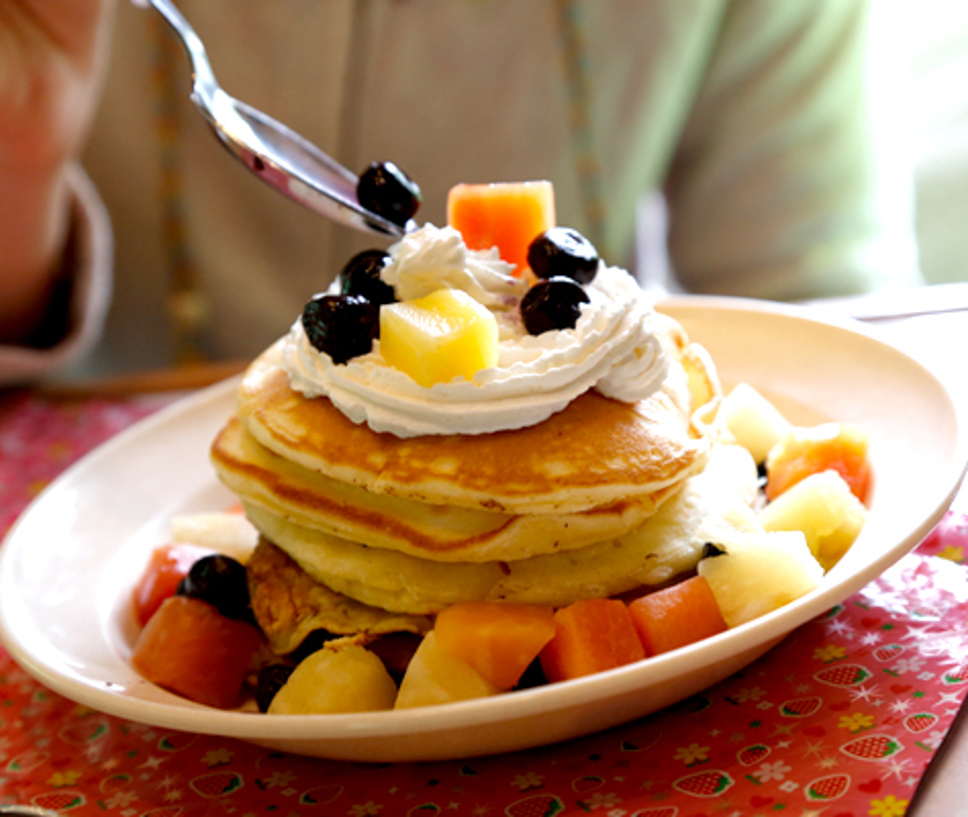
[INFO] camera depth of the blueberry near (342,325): 12.4 inches
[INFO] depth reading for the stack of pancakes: 11.7 inches
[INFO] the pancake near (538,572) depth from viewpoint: 11.8 inches
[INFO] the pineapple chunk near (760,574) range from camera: 11.4 inches
